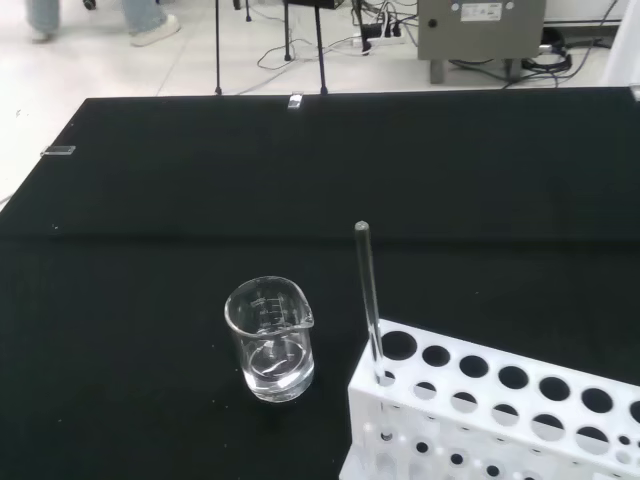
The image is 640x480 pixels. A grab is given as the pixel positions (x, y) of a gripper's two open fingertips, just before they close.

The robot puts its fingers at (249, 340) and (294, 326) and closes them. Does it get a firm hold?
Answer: No

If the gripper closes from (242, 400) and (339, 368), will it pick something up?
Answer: No

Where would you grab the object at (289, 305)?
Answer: [[219, 339], [322, 316]]

